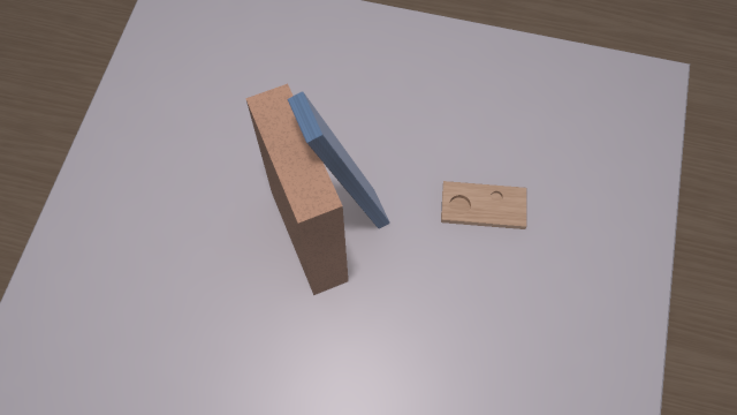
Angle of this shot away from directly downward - 24 deg
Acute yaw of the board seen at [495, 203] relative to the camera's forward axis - 85 deg
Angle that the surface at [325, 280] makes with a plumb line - 0 deg
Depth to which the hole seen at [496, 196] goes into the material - 0.5 cm
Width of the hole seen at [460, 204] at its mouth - 2.4 cm
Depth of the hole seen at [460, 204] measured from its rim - 0.7 cm
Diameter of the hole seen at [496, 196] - 1.4 cm
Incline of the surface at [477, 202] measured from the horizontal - 1 deg
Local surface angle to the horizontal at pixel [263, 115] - 0 deg
